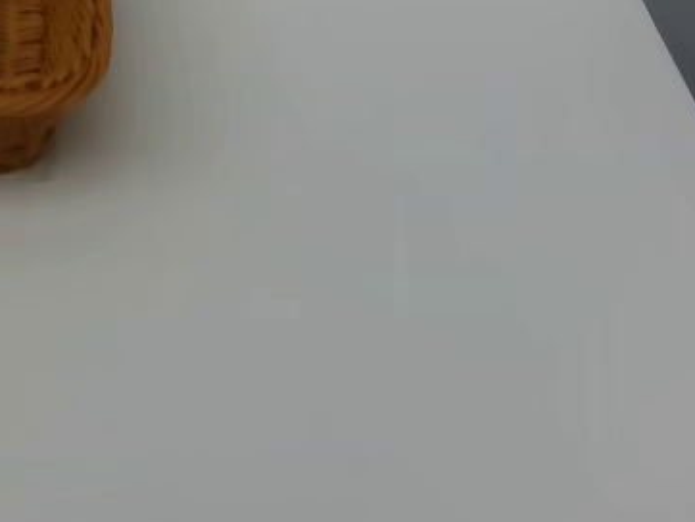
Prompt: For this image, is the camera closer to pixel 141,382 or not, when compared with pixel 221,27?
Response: yes

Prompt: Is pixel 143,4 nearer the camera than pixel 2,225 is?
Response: no

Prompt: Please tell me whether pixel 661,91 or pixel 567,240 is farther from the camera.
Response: Pixel 661,91, by depth.

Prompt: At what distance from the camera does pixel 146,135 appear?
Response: Looks like 22.0 inches.

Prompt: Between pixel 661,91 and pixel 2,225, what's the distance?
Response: They're about 13.9 inches apart.

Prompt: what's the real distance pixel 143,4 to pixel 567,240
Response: Roughly 10.5 inches in a straight line.

